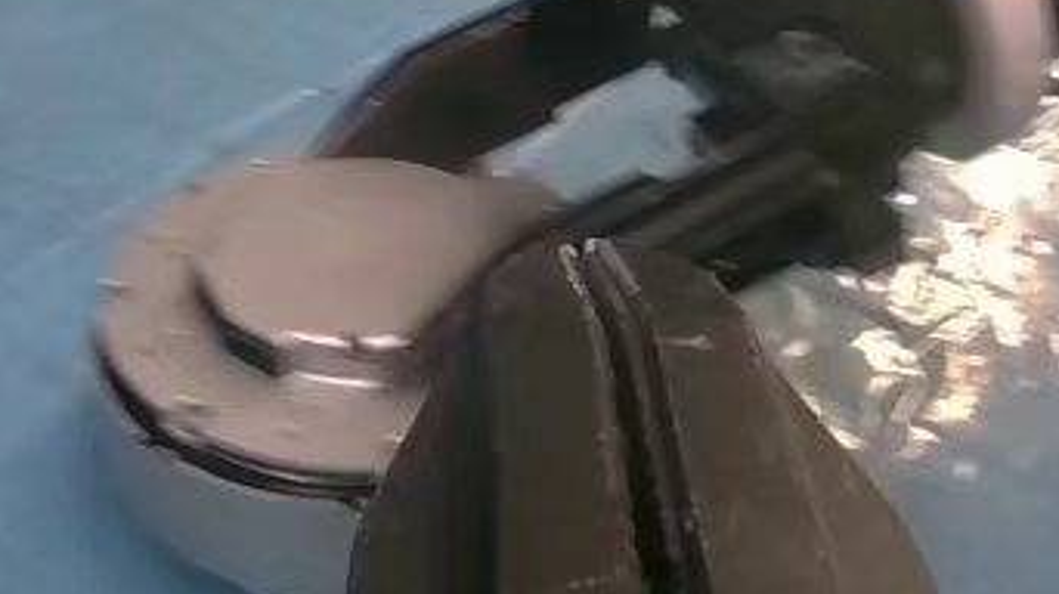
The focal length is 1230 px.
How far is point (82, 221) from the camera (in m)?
0.280
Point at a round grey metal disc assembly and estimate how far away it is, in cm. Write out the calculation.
Location: (280, 295)
Edge pixels: (165, 539), (375, 160)
Apparent size = sqrt((375 - 165)^2 + (539 - 160)^2) = 433 px
Physical size: about 7.5 cm
Depth = focal length * physical size / apparent size = 1230 * 7.5 / 433 = 21.3 cm
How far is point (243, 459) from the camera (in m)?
0.180
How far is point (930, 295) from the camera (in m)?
0.275
